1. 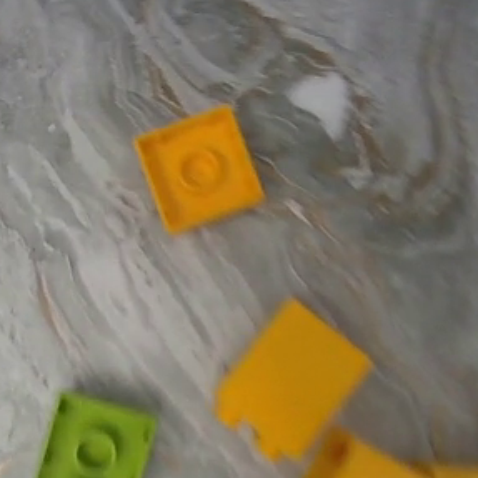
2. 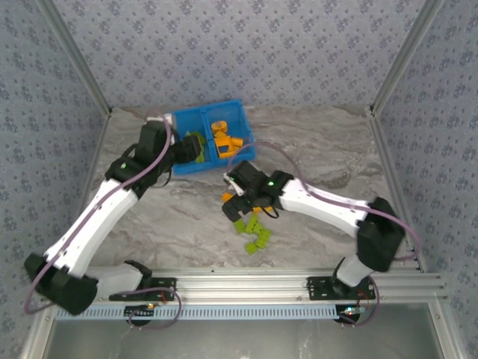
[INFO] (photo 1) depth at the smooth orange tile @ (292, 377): 19.4 cm
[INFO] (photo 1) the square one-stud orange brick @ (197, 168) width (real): 3.2 cm
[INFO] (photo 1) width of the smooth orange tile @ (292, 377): 3.3 cm
